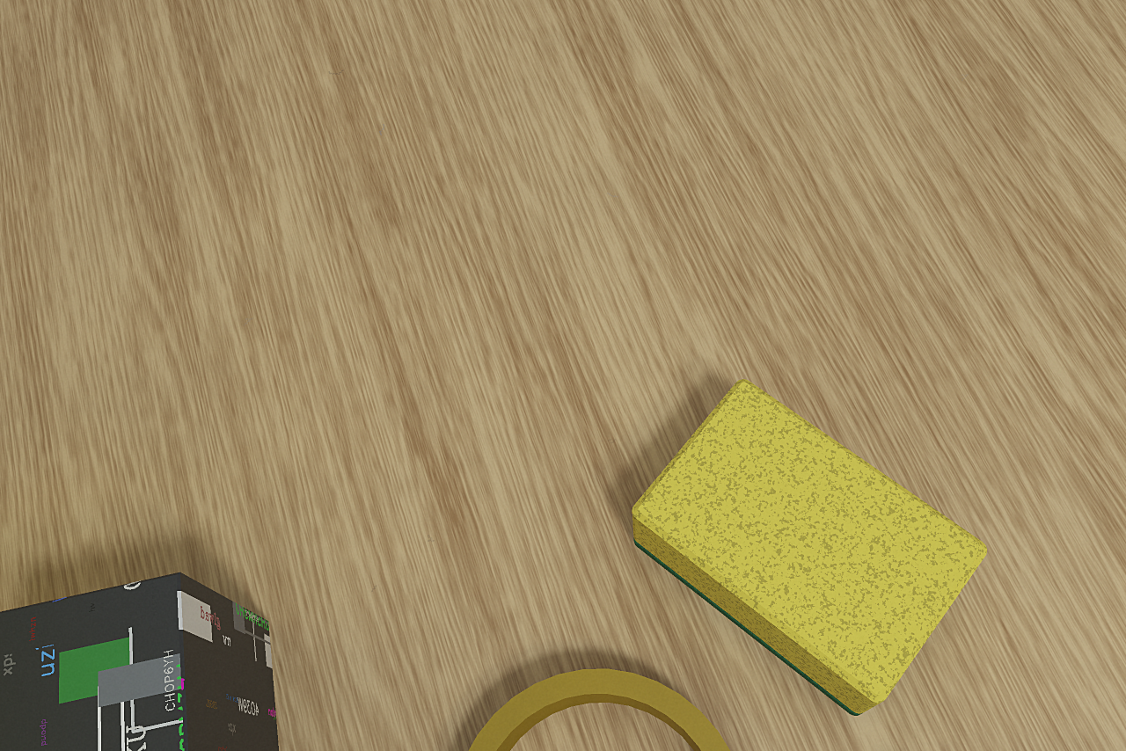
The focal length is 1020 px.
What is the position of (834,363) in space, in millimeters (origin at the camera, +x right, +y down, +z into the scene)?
(103, -4, 388)

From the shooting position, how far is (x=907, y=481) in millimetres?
367

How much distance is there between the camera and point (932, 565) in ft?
1.03

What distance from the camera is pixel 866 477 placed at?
1.077 feet

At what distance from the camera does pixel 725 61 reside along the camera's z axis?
451 mm

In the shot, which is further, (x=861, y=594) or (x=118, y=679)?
(x=861, y=594)

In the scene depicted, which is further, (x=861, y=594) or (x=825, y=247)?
(x=825, y=247)

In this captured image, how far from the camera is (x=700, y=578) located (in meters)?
0.33

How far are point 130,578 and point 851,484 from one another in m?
0.26

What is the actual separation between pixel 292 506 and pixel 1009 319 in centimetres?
28.0

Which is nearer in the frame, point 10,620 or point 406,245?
point 10,620

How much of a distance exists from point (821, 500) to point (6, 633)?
246 mm

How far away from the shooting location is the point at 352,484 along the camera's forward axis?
38.4 centimetres

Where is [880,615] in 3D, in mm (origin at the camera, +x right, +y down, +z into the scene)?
(96, 73, 311)

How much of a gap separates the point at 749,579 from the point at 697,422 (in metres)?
0.08

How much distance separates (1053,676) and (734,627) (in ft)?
0.34

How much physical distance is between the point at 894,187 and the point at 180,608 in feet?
1.02

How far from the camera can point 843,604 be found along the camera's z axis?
0.31 metres

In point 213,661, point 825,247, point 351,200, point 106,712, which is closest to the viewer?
point 106,712

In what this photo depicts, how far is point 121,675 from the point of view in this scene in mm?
284

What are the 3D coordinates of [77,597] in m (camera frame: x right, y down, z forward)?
(-0.140, 0.064, 0.294)

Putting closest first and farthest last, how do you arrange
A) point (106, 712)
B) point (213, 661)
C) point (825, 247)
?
point (106, 712), point (213, 661), point (825, 247)

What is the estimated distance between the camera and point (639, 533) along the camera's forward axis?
1.129ft
